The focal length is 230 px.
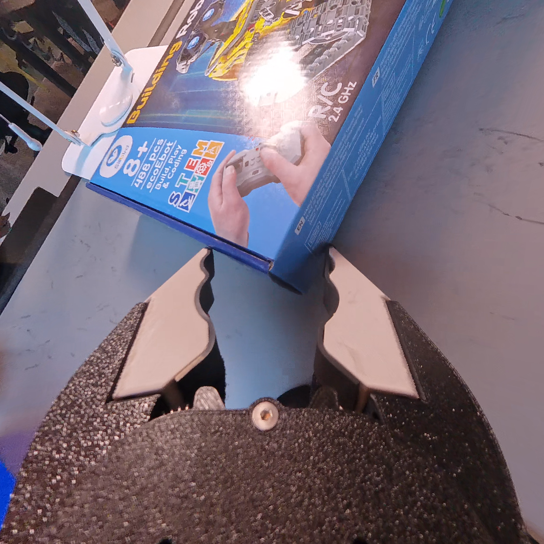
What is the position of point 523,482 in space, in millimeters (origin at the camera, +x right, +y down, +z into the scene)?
(119, 100, 108)

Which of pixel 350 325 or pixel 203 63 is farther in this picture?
pixel 203 63

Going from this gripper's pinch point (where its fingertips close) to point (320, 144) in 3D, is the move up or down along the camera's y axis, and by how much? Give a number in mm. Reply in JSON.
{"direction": "up", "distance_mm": 51}

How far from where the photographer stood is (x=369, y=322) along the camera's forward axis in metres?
0.08

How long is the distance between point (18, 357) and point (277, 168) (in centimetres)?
38.3

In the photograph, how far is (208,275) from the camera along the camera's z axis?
4.16 inches

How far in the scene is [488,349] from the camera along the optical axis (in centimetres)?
12.5

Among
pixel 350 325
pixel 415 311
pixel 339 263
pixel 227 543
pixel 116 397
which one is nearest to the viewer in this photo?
pixel 227 543

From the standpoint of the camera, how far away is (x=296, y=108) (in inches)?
5.13

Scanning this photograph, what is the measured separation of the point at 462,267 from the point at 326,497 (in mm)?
151

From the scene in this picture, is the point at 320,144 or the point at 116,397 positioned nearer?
the point at 116,397

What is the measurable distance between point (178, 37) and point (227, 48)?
0.270 ft

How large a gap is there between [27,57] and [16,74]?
0.29 metres

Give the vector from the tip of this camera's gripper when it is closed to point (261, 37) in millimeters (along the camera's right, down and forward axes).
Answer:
(-7, -151, 9)

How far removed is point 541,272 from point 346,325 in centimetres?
13.1

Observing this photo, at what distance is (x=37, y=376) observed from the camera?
25.7 centimetres

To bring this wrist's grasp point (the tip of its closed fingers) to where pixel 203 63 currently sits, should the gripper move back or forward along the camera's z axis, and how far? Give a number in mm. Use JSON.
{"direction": "forward", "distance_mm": 32}

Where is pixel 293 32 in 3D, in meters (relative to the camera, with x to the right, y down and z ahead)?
(0.014, -0.156, 0.148)

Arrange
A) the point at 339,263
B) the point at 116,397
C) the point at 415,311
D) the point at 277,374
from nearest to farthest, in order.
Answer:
the point at 116,397
the point at 339,263
the point at 415,311
the point at 277,374

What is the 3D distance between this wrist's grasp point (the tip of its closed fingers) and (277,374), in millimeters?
89

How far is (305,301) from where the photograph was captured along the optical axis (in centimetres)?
17.0

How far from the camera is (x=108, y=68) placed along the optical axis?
395 mm

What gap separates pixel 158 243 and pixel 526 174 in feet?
0.97

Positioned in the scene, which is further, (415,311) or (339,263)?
(415,311)

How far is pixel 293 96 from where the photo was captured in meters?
0.13

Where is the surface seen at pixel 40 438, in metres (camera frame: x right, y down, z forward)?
(-0.052, 0.038, 0.052)

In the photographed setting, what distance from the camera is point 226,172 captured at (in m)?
0.14
